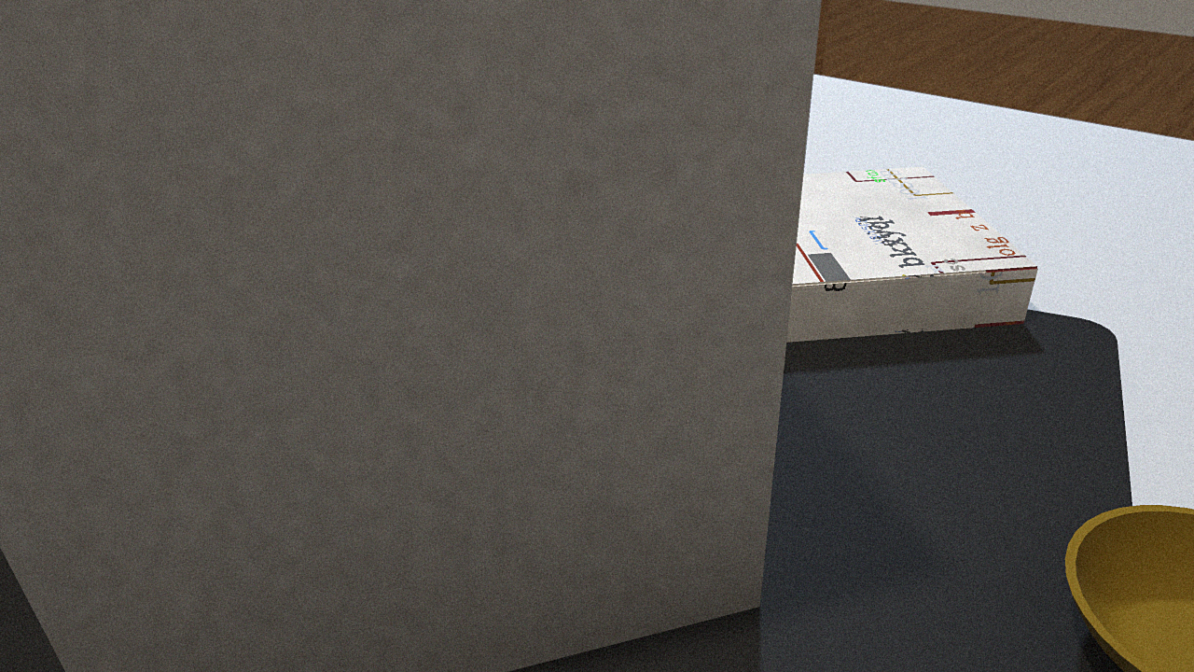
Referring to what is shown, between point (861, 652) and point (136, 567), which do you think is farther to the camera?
point (861, 652)

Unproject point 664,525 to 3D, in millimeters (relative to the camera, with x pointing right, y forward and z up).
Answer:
(20, 266, -57)

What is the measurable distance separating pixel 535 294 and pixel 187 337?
0.078m

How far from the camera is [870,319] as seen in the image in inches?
17.20

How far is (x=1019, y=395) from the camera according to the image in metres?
0.396

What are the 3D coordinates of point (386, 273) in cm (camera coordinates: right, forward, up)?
(-4.7, 20.0, 1.4)

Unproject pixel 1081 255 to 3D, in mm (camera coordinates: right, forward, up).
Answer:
(281, 513, 47)

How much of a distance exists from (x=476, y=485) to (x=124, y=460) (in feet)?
0.277

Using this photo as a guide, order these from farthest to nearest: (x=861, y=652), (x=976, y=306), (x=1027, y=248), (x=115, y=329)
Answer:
1. (x=1027, y=248)
2. (x=976, y=306)
3. (x=861, y=652)
4. (x=115, y=329)

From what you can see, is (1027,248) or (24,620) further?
(1027,248)

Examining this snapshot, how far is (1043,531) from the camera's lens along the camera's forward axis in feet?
1.065

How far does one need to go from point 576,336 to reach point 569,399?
0.019 m

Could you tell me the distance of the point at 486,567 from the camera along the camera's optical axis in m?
0.254

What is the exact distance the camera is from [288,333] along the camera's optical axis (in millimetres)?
200

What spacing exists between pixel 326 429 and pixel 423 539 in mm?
46

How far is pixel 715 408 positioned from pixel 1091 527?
0.472 ft

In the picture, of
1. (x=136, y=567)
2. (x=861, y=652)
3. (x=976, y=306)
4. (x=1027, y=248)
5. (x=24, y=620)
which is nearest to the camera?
(x=136, y=567)

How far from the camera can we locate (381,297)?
202mm

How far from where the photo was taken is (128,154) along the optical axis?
0.172m

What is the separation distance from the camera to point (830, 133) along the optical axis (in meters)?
0.703

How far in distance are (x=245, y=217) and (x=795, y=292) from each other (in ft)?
0.961

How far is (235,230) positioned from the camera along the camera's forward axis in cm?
18.5
